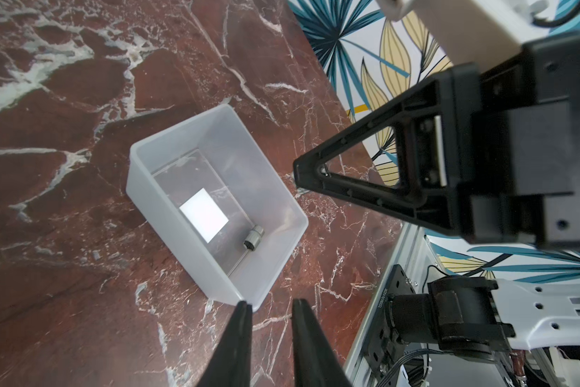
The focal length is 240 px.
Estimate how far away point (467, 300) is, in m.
0.304
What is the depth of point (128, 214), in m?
0.210
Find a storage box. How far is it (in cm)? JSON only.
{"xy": [205, 154], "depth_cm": 27.9}
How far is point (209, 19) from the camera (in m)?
0.380
